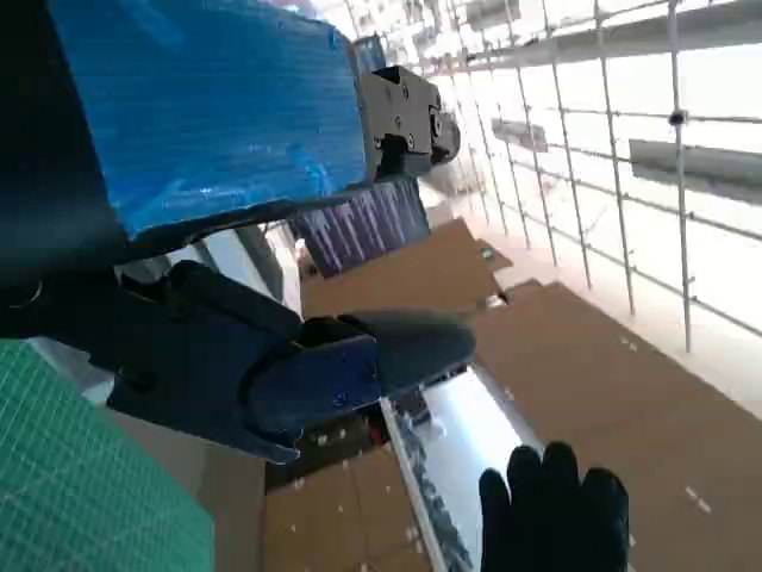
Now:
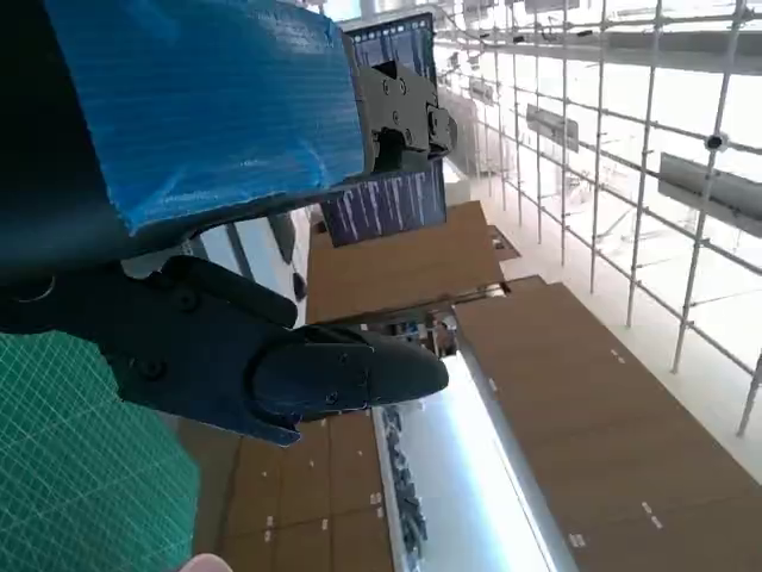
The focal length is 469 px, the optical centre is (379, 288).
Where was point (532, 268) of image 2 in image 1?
[526, 273]
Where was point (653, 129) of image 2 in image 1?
[615, 118]
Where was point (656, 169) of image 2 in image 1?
[627, 155]
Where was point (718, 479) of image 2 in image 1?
[758, 450]
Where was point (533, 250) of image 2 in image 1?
[524, 256]
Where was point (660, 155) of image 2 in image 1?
[628, 141]
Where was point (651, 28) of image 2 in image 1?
[594, 25]
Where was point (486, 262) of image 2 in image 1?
[480, 275]
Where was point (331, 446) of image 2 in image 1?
[357, 487]
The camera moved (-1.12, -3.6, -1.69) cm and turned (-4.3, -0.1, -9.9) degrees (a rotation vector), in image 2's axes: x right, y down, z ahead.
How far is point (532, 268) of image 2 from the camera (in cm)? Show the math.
Same point in image 1: (526, 273)
Lens distortion: small
Without the rotation = (526, 273) rotated by (4.3, 0.1, 9.9) degrees = (531, 264)
Disparity in y = 264 - 268 = -4 px, too small to triangulate
Depth ≈ 442.1 cm
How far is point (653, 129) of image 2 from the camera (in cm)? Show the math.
Same point in image 1: (615, 118)
Lens distortion: small
Without the rotation = (615, 118) rotated by (4.3, 0.1, 9.9) degrees = (652, 122)
Disparity in y = 122 - 129 = -7 px, too small to triangulate
Depth ≈ 301.7 cm
